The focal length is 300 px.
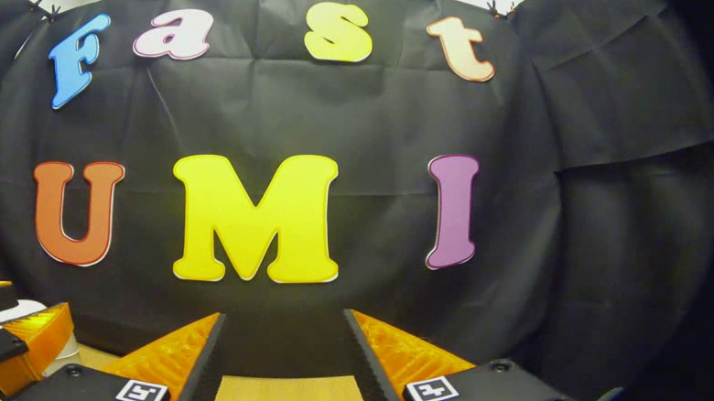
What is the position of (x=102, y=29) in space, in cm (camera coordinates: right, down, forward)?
(-71.3, -58.5, 47.6)

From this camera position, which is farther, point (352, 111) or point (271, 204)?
point (352, 111)

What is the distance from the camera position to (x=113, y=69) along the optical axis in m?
0.505

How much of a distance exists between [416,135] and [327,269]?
16.39 inches

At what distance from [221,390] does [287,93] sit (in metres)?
0.850

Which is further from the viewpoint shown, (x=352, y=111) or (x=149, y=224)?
(x=352, y=111)

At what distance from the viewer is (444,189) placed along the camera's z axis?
0.696m

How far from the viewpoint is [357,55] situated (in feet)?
2.381

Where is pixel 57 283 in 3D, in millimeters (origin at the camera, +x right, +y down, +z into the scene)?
(-713, 263, 413)

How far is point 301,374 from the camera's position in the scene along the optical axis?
62.9 centimetres

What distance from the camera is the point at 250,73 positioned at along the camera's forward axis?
62.9 centimetres

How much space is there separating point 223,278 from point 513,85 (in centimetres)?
109.0

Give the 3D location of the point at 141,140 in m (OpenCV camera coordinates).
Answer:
(-0.492, -0.157, 0.537)

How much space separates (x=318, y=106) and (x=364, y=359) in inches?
25.40

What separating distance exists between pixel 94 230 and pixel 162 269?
8.21 inches

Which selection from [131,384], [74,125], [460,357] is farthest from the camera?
[460,357]

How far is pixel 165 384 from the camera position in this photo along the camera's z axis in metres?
0.067

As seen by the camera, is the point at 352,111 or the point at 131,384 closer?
the point at 131,384

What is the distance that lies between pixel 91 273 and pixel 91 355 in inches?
12.36

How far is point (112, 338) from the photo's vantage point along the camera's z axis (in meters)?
0.479

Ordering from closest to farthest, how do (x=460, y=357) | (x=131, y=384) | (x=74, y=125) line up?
(x=131, y=384) < (x=74, y=125) < (x=460, y=357)

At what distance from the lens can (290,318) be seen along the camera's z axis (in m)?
0.599

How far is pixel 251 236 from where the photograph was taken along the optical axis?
58.0 cm
